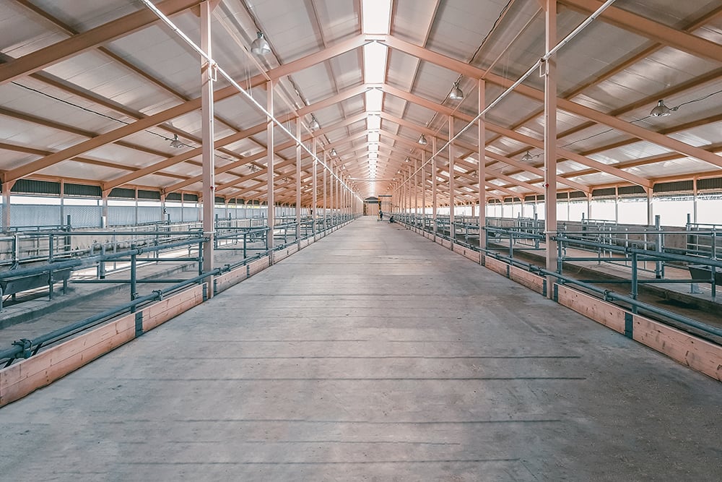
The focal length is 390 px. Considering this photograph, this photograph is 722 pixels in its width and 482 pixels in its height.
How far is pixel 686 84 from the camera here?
35.9 ft

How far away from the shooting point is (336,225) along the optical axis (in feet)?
101

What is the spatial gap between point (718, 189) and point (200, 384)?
23916 millimetres

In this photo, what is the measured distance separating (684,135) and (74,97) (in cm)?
2029

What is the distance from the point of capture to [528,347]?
4250 millimetres

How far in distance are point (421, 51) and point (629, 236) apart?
32.8 ft

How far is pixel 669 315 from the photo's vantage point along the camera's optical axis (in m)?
3.87

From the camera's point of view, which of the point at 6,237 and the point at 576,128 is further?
the point at 576,128

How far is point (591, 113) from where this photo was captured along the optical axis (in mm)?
12633

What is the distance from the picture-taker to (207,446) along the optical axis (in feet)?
8.01

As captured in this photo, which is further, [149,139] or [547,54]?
[149,139]

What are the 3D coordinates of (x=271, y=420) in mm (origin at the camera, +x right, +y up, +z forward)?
(-625, -1251, 2742)

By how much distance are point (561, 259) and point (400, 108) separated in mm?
14728

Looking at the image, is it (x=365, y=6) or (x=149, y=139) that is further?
(x=149, y=139)

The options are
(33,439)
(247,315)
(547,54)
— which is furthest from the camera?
(547,54)

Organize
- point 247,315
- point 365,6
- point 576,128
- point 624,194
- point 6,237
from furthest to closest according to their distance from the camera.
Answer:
1. point 624,194
2. point 576,128
3. point 365,6
4. point 6,237
5. point 247,315

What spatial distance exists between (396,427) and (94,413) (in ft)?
7.19

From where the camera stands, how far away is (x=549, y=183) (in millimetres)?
7129

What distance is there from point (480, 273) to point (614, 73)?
6.77 meters

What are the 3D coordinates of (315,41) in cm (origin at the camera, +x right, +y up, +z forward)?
(-136, 593, 1173)

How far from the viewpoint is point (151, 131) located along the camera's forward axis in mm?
16188

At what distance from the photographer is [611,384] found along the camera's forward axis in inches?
131

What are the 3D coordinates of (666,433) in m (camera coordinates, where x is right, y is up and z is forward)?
(1.99, -1.25, 2.57)
